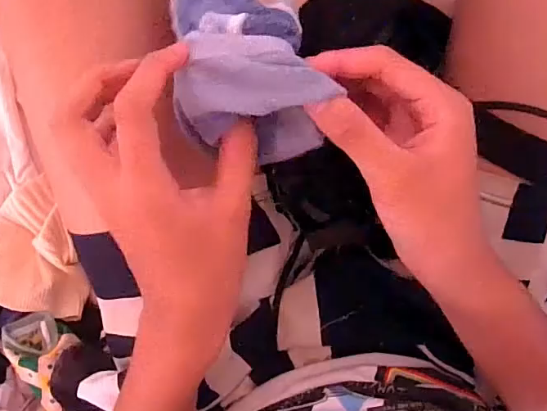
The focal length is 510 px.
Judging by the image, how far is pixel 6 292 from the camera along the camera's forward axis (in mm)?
455

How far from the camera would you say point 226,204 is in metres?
0.246

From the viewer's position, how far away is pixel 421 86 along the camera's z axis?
230 millimetres

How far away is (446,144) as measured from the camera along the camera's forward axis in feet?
0.762

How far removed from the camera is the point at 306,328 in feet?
1.164

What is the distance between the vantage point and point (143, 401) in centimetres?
29.2

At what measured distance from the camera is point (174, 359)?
0.899 ft

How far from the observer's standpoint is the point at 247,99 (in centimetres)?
23.0

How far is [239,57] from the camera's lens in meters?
0.225
